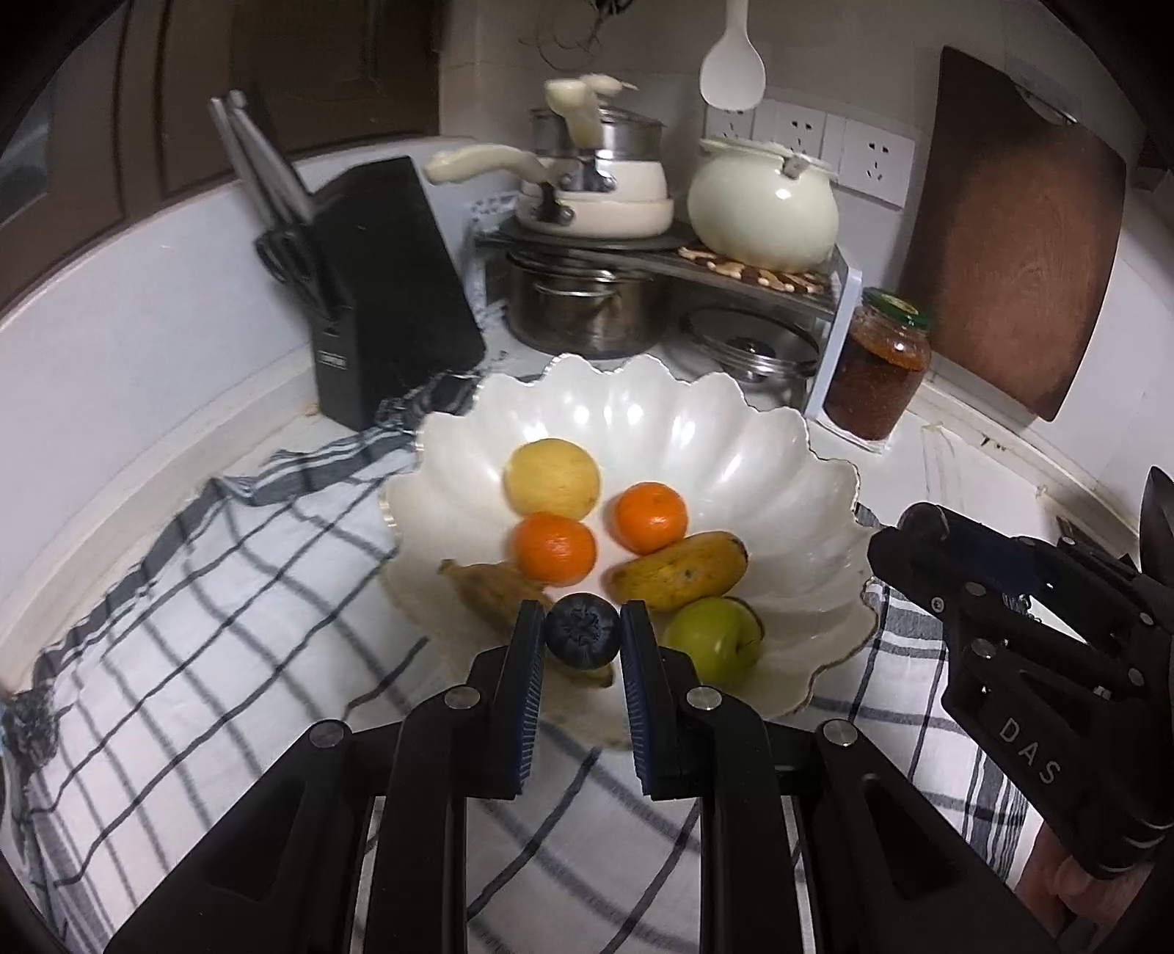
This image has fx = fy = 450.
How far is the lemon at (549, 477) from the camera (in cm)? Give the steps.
Real span ≈ 6.0 cm
Edge pixels: (504, 474), (600, 482)
Span in the image = sqrt((600 - 504)^2 + (482 - 474)^2) = 96 px
Depth = focal length * real span / span in the image = 450 * 6.0 / 96 = 28.1 cm
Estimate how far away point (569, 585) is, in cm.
26.6
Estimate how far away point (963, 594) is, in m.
0.09
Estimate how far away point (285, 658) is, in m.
0.22
